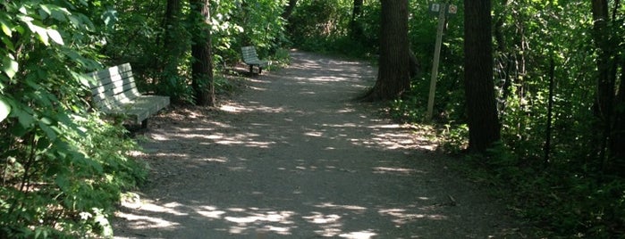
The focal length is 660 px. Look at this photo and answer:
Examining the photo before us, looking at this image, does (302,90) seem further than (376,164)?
Yes

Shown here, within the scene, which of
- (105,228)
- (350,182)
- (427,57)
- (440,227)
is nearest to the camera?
(105,228)

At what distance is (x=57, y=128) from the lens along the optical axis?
4.04 meters

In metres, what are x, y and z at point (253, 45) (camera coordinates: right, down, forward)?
(-2.05, -2.60, 22.94)

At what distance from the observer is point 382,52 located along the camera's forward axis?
15.3 metres

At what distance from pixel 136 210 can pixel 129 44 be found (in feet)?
19.9

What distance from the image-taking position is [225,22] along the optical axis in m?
15.1

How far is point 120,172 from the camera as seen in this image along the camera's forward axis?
6348mm

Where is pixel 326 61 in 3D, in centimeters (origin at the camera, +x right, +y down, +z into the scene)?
(66, -265, 3031)

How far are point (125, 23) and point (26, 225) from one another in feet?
22.8

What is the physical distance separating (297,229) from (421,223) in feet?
4.19

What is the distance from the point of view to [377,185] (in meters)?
7.96

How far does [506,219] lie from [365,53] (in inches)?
1032

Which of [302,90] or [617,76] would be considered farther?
[302,90]

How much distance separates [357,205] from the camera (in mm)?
6984

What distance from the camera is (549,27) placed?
1109 centimetres

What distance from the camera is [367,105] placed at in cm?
1507

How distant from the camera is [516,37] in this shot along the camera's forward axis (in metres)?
11.8

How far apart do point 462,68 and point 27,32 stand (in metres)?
10.3

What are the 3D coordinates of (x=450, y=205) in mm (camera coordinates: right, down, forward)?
(1499, 939, 7180)

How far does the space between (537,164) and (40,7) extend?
23.5 feet

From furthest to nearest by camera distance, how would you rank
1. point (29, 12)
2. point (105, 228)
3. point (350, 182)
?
point (350, 182)
point (105, 228)
point (29, 12)

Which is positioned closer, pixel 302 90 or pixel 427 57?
pixel 427 57
